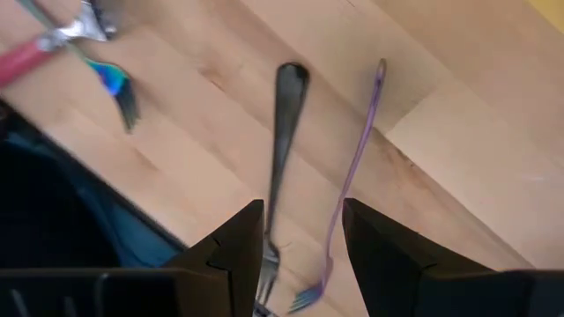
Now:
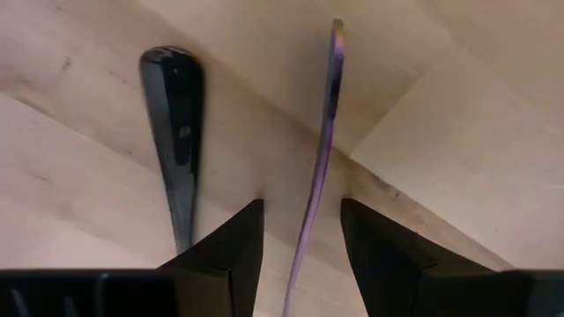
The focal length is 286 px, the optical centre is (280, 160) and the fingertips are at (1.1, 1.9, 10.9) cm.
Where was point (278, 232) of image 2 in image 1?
[331, 175]
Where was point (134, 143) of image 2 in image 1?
[263, 114]
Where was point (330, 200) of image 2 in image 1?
[368, 161]
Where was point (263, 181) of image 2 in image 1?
[329, 143]
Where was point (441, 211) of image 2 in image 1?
[440, 181]
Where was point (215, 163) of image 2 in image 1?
[304, 129]
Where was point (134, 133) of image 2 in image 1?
[264, 108]
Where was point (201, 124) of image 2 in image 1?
[301, 108]
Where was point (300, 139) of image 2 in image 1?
[355, 121]
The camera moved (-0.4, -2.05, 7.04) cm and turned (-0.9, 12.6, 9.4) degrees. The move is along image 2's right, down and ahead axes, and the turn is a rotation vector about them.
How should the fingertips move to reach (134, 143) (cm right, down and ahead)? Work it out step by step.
Match in image 1: (263, 114)
Lens distortion: small
Corrected for the turn = (263, 114) rotated by (0.9, -12.6, -9.4) degrees = (190, 116)
Shift in x = 190 - 134 = 56 px
Pixels from centre = 190 - 280 = -90 px
Depth = (focal length * move right - pixels from centre * move ahead) / shift = (286 * (-0.4) - (-90) * 7.04) / 56 = (-114.4 - (-633.6)) / 56 = 519.2 / 56 = 9.3 cm
Right of the camera = (x - centre x) * depth / focal length = (134 - 280) * 9.3 / 286 = -4.7 cm
Down from the camera = (y - centre y) * depth / focal length = (143 - 160) * 9.3 / 286 = -0.6 cm
From the fingertips = (right, down, depth) - fingertips = (-4.7, -0.6, 9.3) - (1.1, 1.9, 10.9) = (-5.8, -2.5, -1.6) cm
Between the fingers? no
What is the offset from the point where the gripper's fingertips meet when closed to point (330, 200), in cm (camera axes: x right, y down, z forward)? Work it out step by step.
Match in image 1: (368, 161)
Lens distortion: small
Corrected for the turn = (368, 161) rotated by (0.9, -12.6, -9.4) degrees = (301, 148)
Shift in y = 148 - 200 = -52 px
Pixels from centre = 148 - 160 = -12 px
Depth = (focal length * move down - pixels from centre * move ahead) / shift = (286 * (-2.05) - (-12) * 7.04) / (-52) = (-586.3 - (-84.48)) / (-52) = -501.82 / (-52) = 9.7 cm
Right of the camera = (x - centre x) * depth / focal length = (330 - 280) * 9.7 / 286 = 1.7 cm
Down from the camera = (y - centre y) * depth / focal length = (200 - 160) * 9.7 / 286 = 1.4 cm
From the fingertips = (right, down, depth) - fingertips = (1.7, 1.4, 9.7) - (1.1, 1.9, 10.9) = (0.6, -0.5, -1.2) cm
Between the fingers? yes
